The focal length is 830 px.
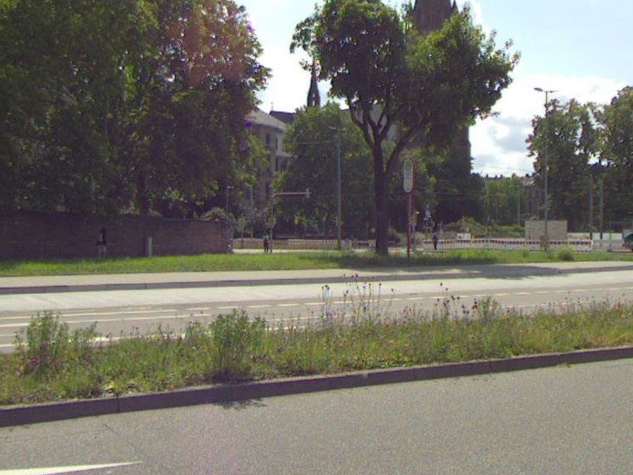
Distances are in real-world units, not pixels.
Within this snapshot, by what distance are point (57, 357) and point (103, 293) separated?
10791 mm

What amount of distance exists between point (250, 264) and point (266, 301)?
9375 millimetres

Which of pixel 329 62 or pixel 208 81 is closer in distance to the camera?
pixel 329 62

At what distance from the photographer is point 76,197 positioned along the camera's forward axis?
136 ft

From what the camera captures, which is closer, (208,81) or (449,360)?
(449,360)

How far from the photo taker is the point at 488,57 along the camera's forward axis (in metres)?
33.6

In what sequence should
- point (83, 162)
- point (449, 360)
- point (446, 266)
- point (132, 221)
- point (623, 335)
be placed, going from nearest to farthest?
point (449, 360) < point (623, 335) < point (446, 266) < point (83, 162) < point (132, 221)

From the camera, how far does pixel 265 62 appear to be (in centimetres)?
4656

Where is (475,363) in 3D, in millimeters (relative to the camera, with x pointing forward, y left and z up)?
(8474, -1555, -1198)

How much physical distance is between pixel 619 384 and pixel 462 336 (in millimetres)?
1634

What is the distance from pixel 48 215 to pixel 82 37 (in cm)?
1145

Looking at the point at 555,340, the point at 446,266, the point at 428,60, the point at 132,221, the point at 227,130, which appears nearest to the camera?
the point at 555,340

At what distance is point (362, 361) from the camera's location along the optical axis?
7849 millimetres

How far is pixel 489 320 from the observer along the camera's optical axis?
9200mm

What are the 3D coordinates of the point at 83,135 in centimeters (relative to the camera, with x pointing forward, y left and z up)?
(3686, 1060, 445)

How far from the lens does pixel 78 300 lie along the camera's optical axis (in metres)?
16.5

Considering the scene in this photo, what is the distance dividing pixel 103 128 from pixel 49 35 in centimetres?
1065

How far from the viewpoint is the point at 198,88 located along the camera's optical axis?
43.1 m

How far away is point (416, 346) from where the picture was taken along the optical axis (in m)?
8.52

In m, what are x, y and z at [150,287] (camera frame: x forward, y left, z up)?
(19.35, 3.94, -1.13)

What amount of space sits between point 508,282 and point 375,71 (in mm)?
13572

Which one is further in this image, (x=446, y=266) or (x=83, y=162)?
(x=83, y=162)

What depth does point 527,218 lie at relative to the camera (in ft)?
262
